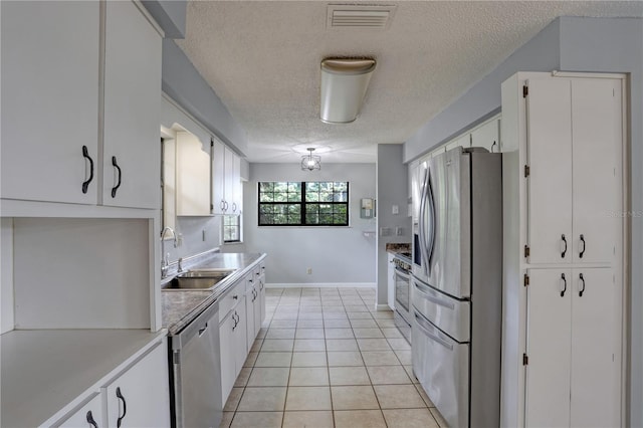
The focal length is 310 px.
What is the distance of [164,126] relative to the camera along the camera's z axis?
2.04 m

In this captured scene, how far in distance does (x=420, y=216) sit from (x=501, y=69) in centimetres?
116

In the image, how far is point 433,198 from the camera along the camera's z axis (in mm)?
2252

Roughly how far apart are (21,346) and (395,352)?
9.75ft

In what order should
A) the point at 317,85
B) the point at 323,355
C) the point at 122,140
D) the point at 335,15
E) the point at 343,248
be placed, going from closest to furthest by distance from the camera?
the point at 122,140 < the point at 335,15 < the point at 317,85 < the point at 323,355 < the point at 343,248

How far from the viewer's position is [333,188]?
6.23 m

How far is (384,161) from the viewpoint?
4.66 meters

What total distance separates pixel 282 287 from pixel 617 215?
5.26 m

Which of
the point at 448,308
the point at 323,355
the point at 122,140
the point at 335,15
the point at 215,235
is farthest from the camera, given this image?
the point at 215,235

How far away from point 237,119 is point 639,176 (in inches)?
128

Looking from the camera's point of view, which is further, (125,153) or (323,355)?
(323,355)

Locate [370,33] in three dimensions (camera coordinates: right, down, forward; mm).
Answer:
(280, -1035, 1758)

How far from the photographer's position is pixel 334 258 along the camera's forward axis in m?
6.18

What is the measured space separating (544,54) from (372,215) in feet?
14.9

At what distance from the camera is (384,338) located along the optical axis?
3604 mm

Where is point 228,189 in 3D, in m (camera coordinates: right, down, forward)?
(-1.06, -0.28, 3.49)

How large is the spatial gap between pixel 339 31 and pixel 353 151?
11.1ft

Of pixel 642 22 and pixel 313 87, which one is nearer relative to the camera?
pixel 642 22

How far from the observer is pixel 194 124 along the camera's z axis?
2502 millimetres

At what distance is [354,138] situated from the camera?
422 centimetres

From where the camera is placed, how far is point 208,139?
9.34 feet

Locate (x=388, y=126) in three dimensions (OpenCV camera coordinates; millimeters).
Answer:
(794, -1044, 3637)

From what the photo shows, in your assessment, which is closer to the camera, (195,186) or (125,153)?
(125,153)
